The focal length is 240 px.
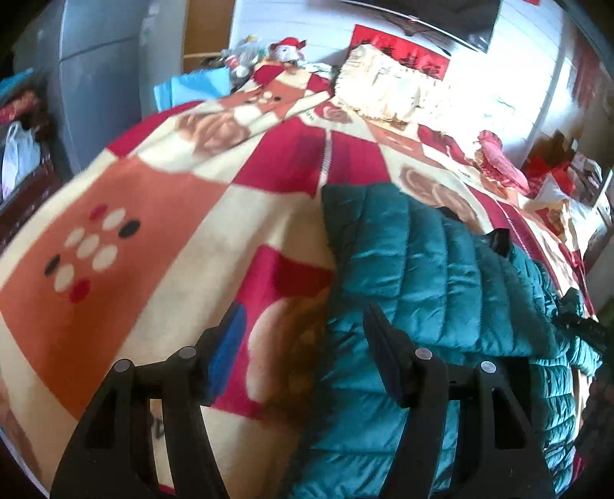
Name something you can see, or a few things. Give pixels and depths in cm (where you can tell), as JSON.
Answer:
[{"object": "grey cabinet", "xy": [100, 69]}, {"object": "teal quilted puffer jacket", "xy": [441, 276], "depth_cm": 18.4}]

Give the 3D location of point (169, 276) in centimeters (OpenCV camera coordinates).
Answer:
(-13.1, 2.5, 20.4)

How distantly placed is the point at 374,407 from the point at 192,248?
22.2 cm

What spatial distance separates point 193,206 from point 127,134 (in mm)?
281

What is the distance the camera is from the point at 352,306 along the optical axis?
17.7cm

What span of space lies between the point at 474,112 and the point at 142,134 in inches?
52.31

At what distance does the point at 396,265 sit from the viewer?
0.19 meters

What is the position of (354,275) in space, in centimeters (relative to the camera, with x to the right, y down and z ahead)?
(4.2, 2.0, 19.1)

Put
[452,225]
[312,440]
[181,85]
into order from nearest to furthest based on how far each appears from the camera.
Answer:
[312,440], [452,225], [181,85]

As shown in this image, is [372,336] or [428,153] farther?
[428,153]

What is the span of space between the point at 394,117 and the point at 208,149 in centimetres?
78.2

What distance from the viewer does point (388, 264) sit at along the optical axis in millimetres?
191

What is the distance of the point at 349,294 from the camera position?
183 millimetres

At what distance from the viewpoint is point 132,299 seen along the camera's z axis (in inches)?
7.03

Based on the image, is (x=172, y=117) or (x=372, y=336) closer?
(x=372, y=336)

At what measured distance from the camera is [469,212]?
399mm

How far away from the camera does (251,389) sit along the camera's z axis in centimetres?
15.4

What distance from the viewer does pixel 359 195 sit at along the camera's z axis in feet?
0.80
